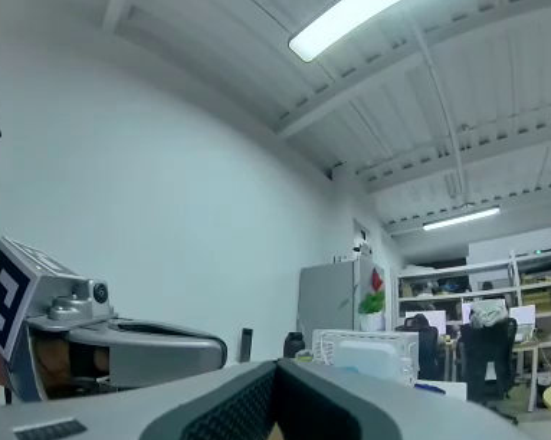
Input: Can you see whether the spot at (422,245) or the spot at (117,373) is farther from the camera?
Output: the spot at (422,245)
Input: What's the distance to the spot at (298,288) from the camera position?
Output: 1.65 m
Input: Is it the case that the spot at (258,148) lies farther from the camera than the spot at (376,187)? Reply YES or NO.
Output: NO
Input: Can you estimate how far the spot at (334,199) is from the spot at (258,148)?
Output: 1.03 m
Input: Kindly provide the distance between the spot at (422,245) and the spot at (376,187).
Output: 1.65 m
Input: Which lies at a shorter distance from the camera: the spot at (291,258) or the spot at (334,199)?
Output: the spot at (291,258)
Input: Work out how far the spot at (291,258) is from the spot at (298,288).
Output: 0.25 m
